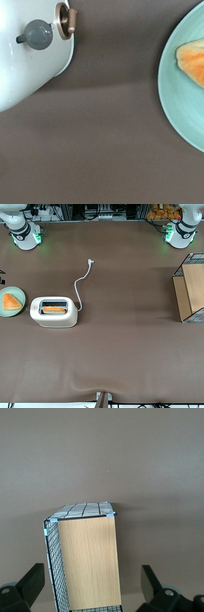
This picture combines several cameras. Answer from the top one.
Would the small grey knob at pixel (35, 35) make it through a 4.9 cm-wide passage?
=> Yes.
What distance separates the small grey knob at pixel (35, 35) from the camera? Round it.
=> 28 cm.
